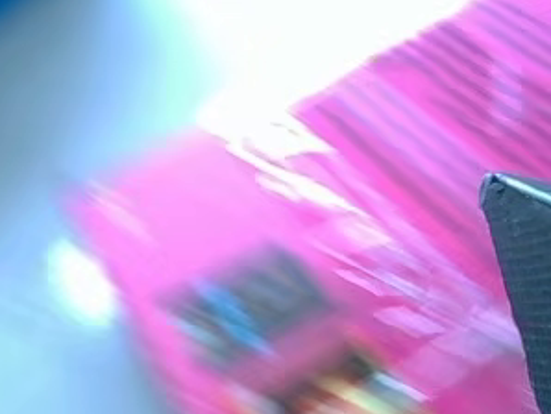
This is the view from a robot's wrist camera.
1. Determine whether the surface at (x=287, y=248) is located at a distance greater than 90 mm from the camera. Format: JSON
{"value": true}
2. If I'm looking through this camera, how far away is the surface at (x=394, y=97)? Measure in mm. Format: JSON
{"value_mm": 183}
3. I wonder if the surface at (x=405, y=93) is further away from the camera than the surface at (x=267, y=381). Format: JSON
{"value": true}
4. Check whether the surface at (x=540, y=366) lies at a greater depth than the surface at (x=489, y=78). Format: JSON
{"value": false}
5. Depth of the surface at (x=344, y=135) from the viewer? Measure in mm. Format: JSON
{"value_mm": 178}
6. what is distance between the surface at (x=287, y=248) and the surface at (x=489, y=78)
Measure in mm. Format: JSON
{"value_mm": 65}
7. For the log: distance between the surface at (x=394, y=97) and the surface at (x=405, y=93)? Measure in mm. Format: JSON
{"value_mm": 3}
